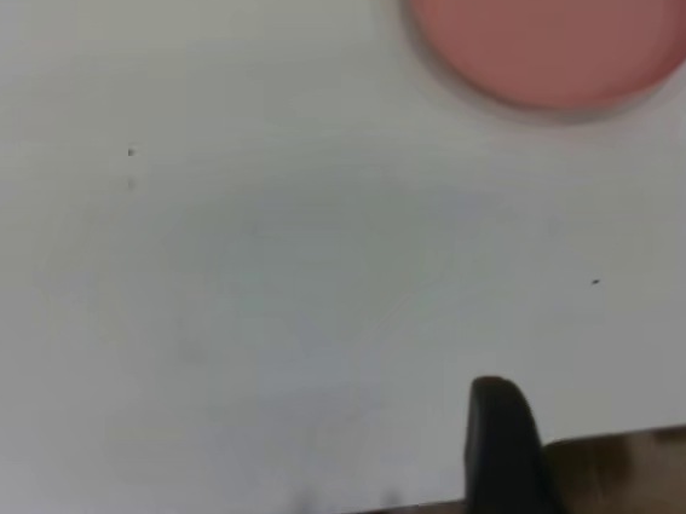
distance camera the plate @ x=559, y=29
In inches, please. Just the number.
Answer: 18
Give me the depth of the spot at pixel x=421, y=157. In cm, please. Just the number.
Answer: 43
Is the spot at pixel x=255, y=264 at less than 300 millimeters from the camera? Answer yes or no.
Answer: No
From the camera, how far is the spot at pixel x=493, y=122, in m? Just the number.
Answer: 0.44
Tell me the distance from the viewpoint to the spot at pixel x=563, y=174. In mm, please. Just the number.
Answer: 431
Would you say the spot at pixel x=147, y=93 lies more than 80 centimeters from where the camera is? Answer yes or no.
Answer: No
